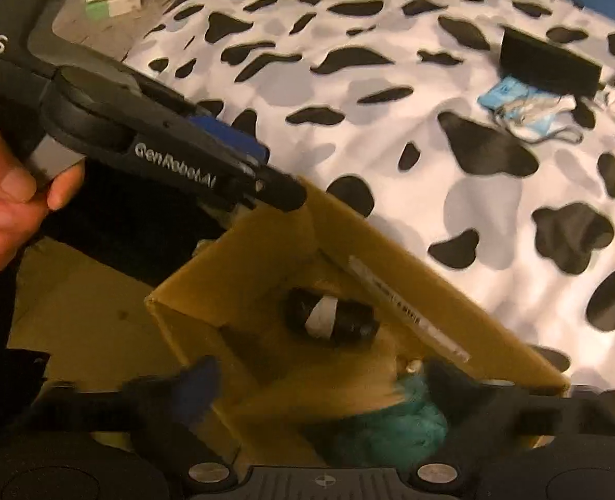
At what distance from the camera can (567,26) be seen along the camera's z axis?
43.0cm

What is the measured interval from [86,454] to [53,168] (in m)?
0.138

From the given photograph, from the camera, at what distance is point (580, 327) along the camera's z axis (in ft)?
0.744

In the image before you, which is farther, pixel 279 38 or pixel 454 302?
pixel 279 38

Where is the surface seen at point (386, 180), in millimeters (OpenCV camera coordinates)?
(67, -60, 325)

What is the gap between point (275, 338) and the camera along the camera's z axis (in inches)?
13.40

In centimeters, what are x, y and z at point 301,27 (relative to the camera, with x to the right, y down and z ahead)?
(-1.2, -32.0, 49.8)

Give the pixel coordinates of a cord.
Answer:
(522, 107)

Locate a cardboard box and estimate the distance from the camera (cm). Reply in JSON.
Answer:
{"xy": [205, 271], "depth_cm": 30.0}

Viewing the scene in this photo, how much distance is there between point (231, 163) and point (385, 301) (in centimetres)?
20.6

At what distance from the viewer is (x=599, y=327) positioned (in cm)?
21.9

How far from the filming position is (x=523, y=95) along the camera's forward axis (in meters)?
0.336

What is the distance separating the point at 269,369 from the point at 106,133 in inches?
10.06

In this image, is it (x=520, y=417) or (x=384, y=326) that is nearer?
(x=520, y=417)

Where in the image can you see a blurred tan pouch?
(356, 390)

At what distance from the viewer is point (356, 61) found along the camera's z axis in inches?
16.19

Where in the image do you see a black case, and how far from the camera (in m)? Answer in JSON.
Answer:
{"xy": [547, 61], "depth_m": 0.314}

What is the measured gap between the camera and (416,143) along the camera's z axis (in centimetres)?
33.1

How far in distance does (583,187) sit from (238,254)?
0.991 feet

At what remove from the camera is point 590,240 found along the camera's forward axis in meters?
0.243

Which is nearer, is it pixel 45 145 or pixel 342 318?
pixel 45 145
